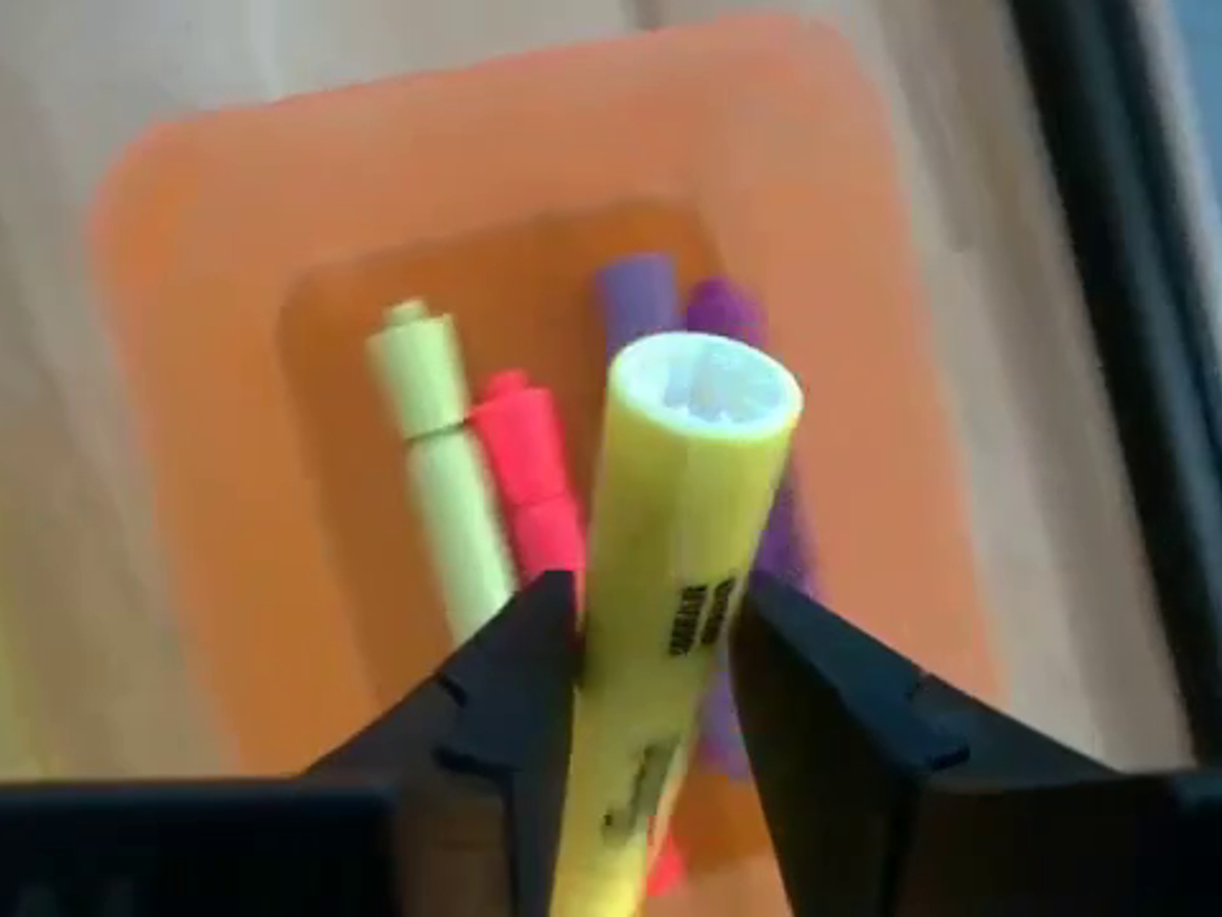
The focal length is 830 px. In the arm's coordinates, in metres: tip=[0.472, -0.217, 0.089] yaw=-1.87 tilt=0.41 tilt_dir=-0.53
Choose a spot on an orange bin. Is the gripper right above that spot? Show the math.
Orange bin: pixel (187, 255)
Going straight down, the gripper lands at: (656, 603)
Error right in the picture ≈ -0.090 m
Error up in the picture ≈ 0.068 m
Picture right, in the arm's axes = (cos(yaw), sin(yaw)) = (cos(-1.87), sin(-1.87)) = (-0.295, -0.956)
Picture up, in the arm's axes = (-sin(yaw), cos(yaw)) = (0.956, -0.295)
Move = error right × picture right + error up × picture up = -0.090 × (-0.295, -0.956) + 0.068 × (0.956, -0.295) = (0.092, 0.066) m
Goal = tip + move = (0.472, -0.217) + (0.092, 0.066) = (0.564, -0.151) m
Length of the move = √(0.092² + 0.066²) = 0.113 m
Lined up (within 0.02 m)? 0.113 ≥ 0.02, so no
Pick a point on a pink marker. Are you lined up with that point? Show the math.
Pink marker: pixel (535, 485)
Going straight down, the gripper lands at: (656, 603)
Error right in the picture ≈ -0.014 m
Error up in the picture ≈ 0.017 m
Picture right, in the arm's axes = (cos(yaw), sin(yaw)) = (cos(-1.87), sin(-1.87)) = (-0.295, -0.956)
Picture up, in the arm's axes = (-sin(yaw), cos(yaw)) = (0.956, -0.295)
Move = error right × picture right + error up × picture up = -0.014 × (-0.295, -0.956) + 0.017 × (0.956, -0.295) = (0.020, 0.008) m
Goal = tip + move = (0.472, -0.217) + (0.020, 0.008) = (0.492, -0.209) m
Length of the move = √(0.020² + 0.008²) = 0.022 m
Lined up (within 0.02 m)? 0.022 ≥ 0.02, so no
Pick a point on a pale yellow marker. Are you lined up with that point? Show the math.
Pale yellow marker: pixel (441, 459)
Going straight down, the gripper lands at: (656, 603)
Error right in the picture ≈ -0.033 m
Error up in the picture ≈ 0.021 m
Picture right, in the arm's axes = (cos(yaw), sin(yaw)) = (cos(-1.87), sin(-1.87)) = (-0.295, -0.956)
Picture up, in the arm's axes = (-sin(yaw), cos(yaw)) = (0.956, -0.295)
Move = error right × picture right + error up × picture up = -0.033 × (-0.295, -0.956) + 0.021 × (0.956, -0.295) = (0.030, 0.025) m
Goal = tip + move = (0.472, -0.217) + (0.030, 0.025) = (0.502, -0.192) m
Length of the move = √(0.030² + 0.025²) = 0.039 m
Lined up (within 0.02 m)? 0.039 ≥ 0.02, so no
